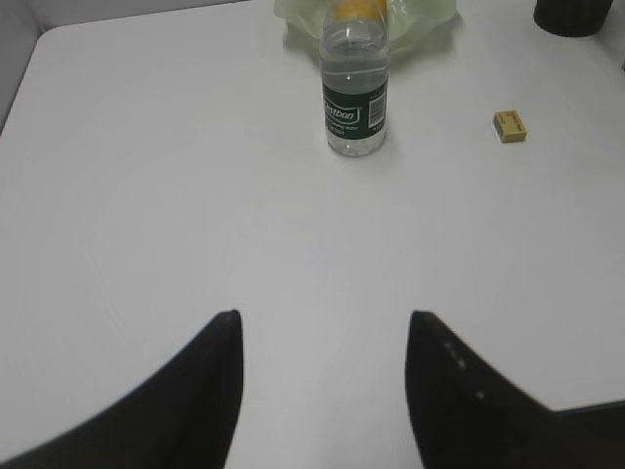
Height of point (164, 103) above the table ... 0.000 metres.
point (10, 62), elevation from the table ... 0.022 metres.
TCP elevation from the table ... 0.218 metres.
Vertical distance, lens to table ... 0.334 metres.
